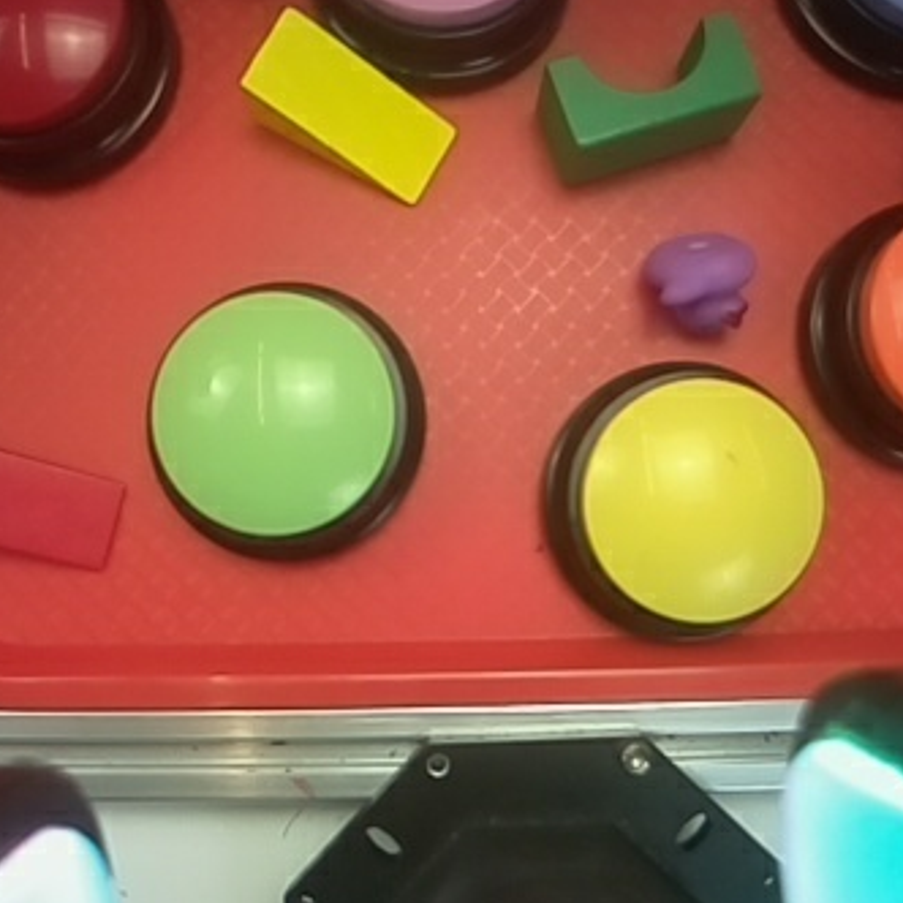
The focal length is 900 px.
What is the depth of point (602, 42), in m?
0.297
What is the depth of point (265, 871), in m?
0.286
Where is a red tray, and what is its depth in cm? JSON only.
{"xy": [452, 635], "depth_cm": 28.8}
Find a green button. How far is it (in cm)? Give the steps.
Position in the image: (281, 412)
Edges: (151, 407), (419, 437)
Apparent span = sqrt((419 - 151)^2 + (437 - 407)^2) = 270 px
Actual span: about 7.9 cm
Distance from the camera = focal length * actual span / apparent span = 900 * 7.9 / 270 = 26.3 cm
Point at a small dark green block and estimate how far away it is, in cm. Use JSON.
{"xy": [651, 107], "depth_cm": 26.4}
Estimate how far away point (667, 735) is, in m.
0.281
